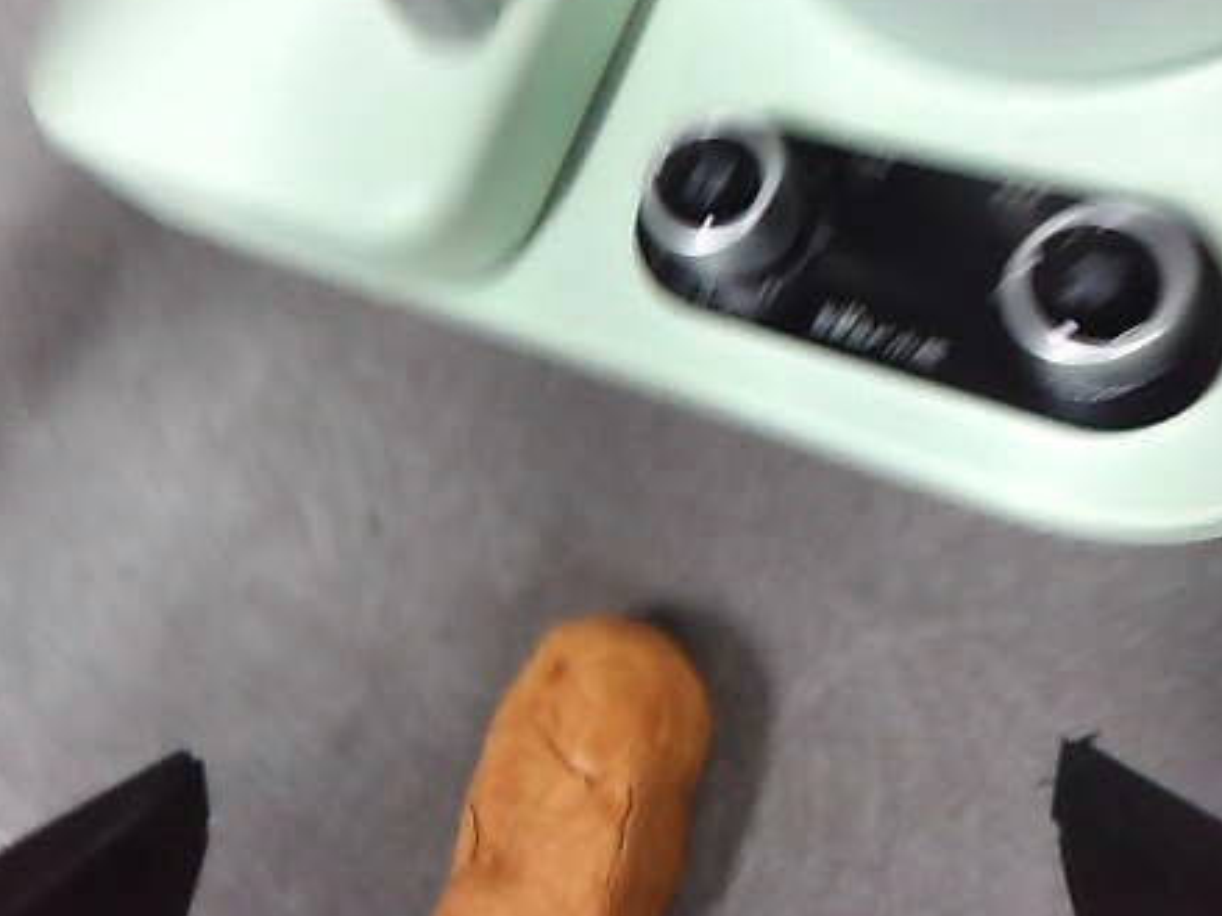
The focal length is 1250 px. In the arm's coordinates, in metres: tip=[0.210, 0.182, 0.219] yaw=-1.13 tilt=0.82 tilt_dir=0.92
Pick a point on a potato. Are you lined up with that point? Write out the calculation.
Potato: pixel (577, 808)
Going straight down, the gripper lands at: (1002, 871)
Gap right in the picture: about -0.083 m
Gap up in the picture: about 0.012 m
Picture right, in the arm's axes = (cos(yaw), sin(yaw)) = (cos(-1.13), sin(-1.13)) = (0.427, -0.904)
Picture up, in the arm's axes = (-sin(yaw), cos(yaw)) = (0.904, 0.427)
Move = gap right * picture right + gap up * picture up = -0.083 * (0.427, -0.904) + 0.012 * (0.904, 0.427) = (-0.025, 0.080) m
Goal = tip + move = (0.210, 0.182) + (-0.025, 0.080) = (0.185, 0.262) m
Length of the move = sqrt((-0.025)^2 + 0.080^2) = 0.084 m
Lined up (within 0.02 m)? 0.084 >= 0.02, so no
